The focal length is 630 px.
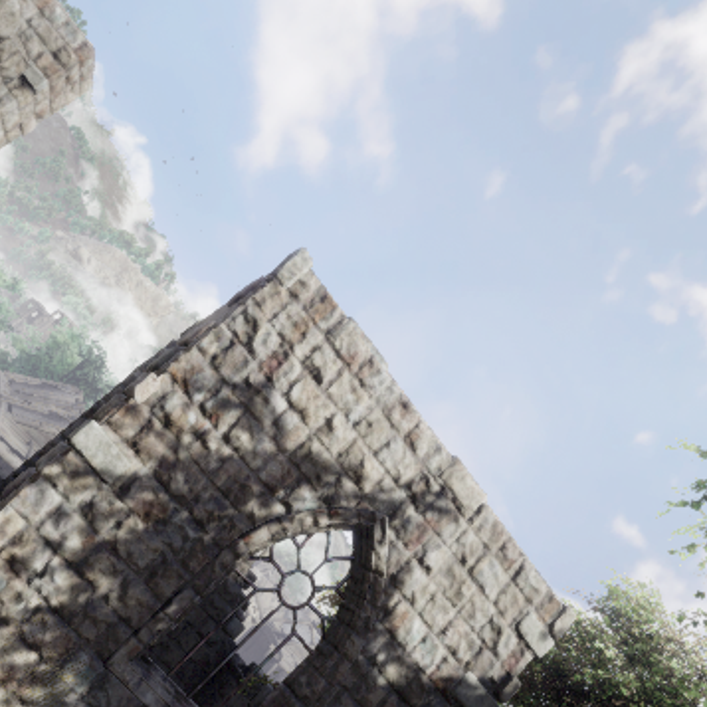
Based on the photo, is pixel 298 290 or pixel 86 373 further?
pixel 86 373

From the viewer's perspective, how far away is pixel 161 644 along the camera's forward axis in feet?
37.3

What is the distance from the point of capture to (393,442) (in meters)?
7.67

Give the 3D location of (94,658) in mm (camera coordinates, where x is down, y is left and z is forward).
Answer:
(3168, 2687, 5949)

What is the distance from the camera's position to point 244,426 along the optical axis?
271 inches

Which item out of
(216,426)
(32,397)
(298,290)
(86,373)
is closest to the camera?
(216,426)

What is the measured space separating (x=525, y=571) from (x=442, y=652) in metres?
1.55

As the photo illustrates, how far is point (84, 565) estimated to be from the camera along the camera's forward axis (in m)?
6.01

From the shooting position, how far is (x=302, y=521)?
705 cm

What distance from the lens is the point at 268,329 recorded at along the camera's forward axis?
712 cm

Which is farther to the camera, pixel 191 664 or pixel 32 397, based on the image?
pixel 32 397

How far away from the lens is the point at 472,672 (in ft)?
25.8

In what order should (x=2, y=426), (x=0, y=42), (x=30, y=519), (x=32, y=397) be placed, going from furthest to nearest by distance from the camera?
(x=32, y=397) > (x=2, y=426) > (x=0, y=42) > (x=30, y=519)

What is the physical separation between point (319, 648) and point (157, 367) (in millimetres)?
3825

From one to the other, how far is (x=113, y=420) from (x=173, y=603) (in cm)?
204

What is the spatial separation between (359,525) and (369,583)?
691 mm

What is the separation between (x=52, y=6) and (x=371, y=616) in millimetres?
11151

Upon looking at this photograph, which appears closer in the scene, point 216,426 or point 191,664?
point 216,426

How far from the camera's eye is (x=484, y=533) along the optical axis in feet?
26.6

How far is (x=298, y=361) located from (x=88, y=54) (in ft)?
25.3

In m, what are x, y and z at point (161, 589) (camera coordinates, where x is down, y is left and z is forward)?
(2.53, 2.06, 6.32)

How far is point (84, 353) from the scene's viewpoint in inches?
1997

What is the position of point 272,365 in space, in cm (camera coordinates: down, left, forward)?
(16, 94, 710)
